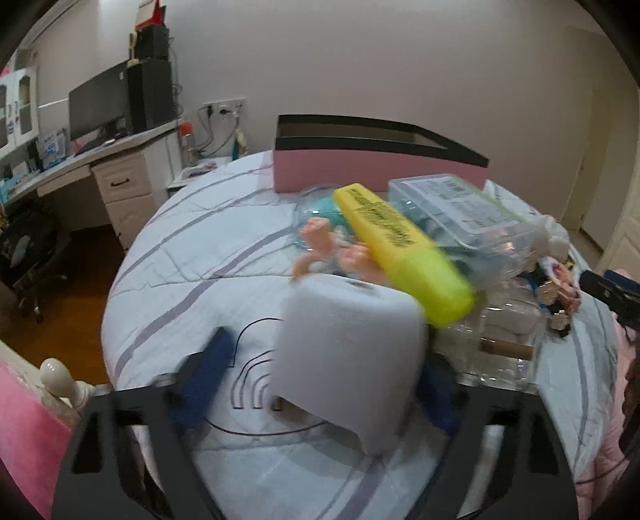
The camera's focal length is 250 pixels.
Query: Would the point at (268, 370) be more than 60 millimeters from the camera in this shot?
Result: yes
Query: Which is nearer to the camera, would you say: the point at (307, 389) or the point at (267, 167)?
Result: the point at (307, 389)
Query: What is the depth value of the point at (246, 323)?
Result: 120 millimeters
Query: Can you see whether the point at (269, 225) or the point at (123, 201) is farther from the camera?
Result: the point at (123, 201)
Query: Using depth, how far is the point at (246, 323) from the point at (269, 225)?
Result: 95 millimeters
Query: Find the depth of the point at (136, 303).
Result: 124 millimeters
